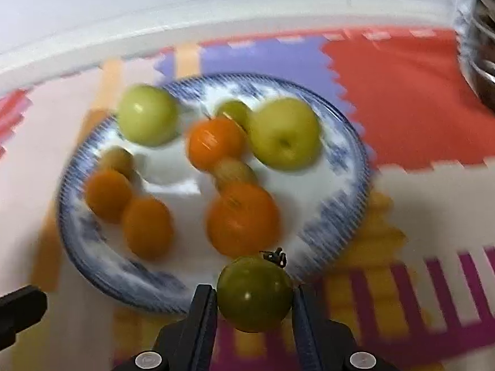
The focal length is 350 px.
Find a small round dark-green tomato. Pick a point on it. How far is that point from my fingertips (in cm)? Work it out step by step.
Where the fingertips would meet: at (257, 297), depth ≈ 12.9 cm
Small round dark-green tomato: at (254, 285), depth ≈ 11.4 cm
Forward = object depth - fingertip depth = 11.4 - 12.9 = -1.5 cm
Right of the fingertips ≈ -0.1 cm
Down from the fingertips ≈ -0.8 cm
Total distance = √(forward² + right² + down²) = √((-1.5)² + (-0.1)² + (-0.8)²) = 1.7 cm
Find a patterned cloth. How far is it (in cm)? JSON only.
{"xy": [461, 272], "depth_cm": 18.2}
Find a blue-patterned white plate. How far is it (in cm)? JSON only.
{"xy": [323, 198], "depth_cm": 21.5}
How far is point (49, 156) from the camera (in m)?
0.278
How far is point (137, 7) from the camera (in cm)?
32.1
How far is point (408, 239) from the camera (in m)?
0.201
